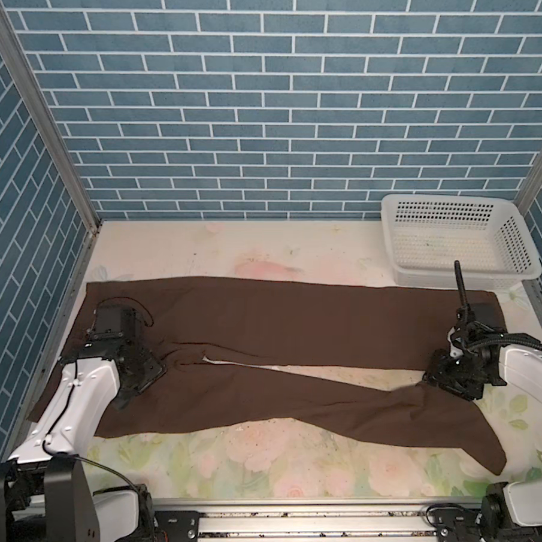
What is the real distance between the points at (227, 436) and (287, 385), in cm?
16.0
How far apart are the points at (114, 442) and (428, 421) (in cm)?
61.3
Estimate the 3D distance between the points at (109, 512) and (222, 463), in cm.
29.3
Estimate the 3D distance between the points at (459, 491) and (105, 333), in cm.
68.0
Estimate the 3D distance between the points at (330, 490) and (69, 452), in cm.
51.8
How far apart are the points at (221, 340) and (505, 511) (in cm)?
62.3
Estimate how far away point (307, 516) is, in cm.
78.3
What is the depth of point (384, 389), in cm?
92.4
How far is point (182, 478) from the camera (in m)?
0.82
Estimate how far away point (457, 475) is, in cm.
82.3
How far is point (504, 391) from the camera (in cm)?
93.3
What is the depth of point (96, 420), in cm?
53.7
